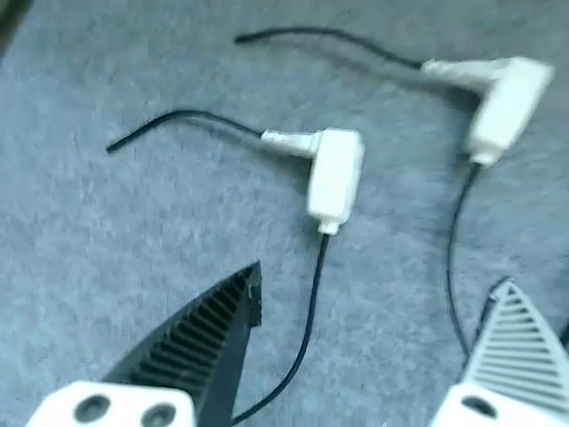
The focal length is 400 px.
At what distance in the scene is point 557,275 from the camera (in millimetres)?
206

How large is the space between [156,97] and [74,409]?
25.1 centimetres

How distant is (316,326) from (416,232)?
7.7 centimetres

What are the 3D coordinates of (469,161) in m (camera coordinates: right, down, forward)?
(0.105, -0.029, 0.228)

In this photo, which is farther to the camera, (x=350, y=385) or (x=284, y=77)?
(x=284, y=77)

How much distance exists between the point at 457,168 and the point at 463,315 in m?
0.081

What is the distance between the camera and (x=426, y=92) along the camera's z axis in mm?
243

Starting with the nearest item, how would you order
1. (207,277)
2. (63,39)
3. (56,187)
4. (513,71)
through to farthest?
(513,71) → (207,277) → (56,187) → (63,39)

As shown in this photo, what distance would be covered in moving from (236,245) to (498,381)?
0.186 meters

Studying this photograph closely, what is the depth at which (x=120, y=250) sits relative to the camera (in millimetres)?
267

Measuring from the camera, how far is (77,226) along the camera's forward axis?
27.8cm

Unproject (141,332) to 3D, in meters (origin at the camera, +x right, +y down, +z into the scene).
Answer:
(-0.089, 0.074, 0.252)

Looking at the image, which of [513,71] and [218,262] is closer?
[513,71]

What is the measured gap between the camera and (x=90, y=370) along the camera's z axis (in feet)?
0.836

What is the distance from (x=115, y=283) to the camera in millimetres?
263

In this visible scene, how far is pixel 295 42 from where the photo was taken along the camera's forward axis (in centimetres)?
27.2

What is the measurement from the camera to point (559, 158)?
0.713ft

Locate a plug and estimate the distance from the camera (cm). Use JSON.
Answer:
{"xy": [335, 173], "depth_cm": 21.6}
